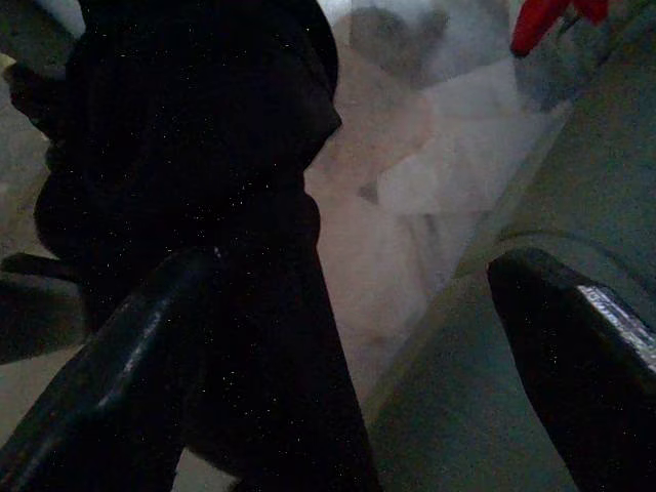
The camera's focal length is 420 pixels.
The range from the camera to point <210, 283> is 8.7 cm.
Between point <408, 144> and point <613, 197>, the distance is 46.2 cm.
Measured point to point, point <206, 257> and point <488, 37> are 114.5 cm apart.
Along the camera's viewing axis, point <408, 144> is 89.8 cm out.
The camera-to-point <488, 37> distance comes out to 102.0 cm.
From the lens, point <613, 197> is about 49.9 cm away.
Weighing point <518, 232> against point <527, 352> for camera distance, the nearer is point <527, 352>.
